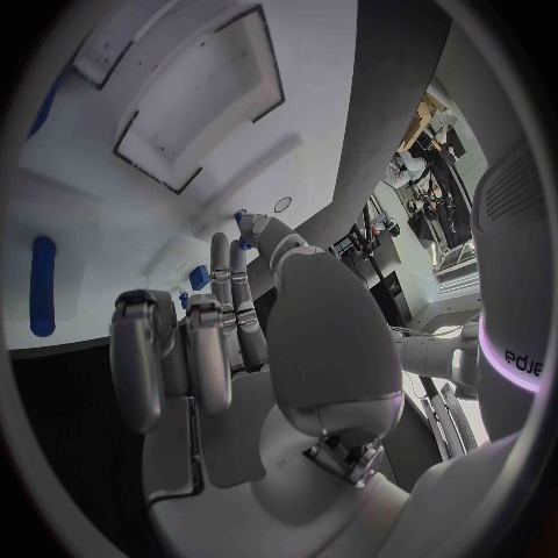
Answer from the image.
Query: What is the Euclidean distance between the point at (388,157) and the point at (348,158), in m? Format: JSON
Result: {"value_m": 0.132}
Query: I want to know how far the point at (388,157) is from the camera. Give it in m. Format: JSON
Result: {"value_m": 0.208}
Query: which is nearer, the point at (276,122) or the point at (348,158)
Format: JSON
Result: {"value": "point at (276,122)"}
Query: Okay, how far behind the point at (298,177) does the point at (277,212) sit, in m? Format: JSON
Result: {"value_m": 0.033}
Query: Give me the depth of the point at (340,222). Give it in m. Format: JSON
Result: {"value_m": 0.415}
Query: what is distance of the point at (173,204) to the camera
Give it in m. Format: JSON
Result: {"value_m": 0.090}
